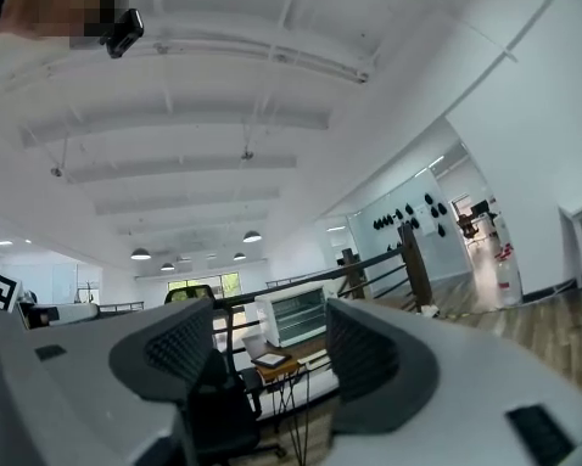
[request] Depth to the spot at pixel (263, 84), please. (Unit: metres)
[reply] 2.13 meters
[request] Depth to the spot at pixel (318, 164), please. (Unit: metres)
[reply] 3.79 meters
[request] How far does the spot at pixel (247, 170) lie from the point of view of this shot in metres?
[reply] 4.20 meters
[request] Determine whether the spot at pixel (235, 95) is positioned farther from the camera than the spot at pixel (318, 237).
[reply] No
[request] From the viewpoint of this shot, is the spot at pixel (393, 119) under 0.9 meters away?
[reply] No
[request] Camera distance of the spot at pixel (421, 157) in metres?
[reply] 3.45 meters
[request] Can you estimate how far the spot at pixel (421, 157) is from the spot at pixel (318, 164) in metres?
[reply] 2.32 meters
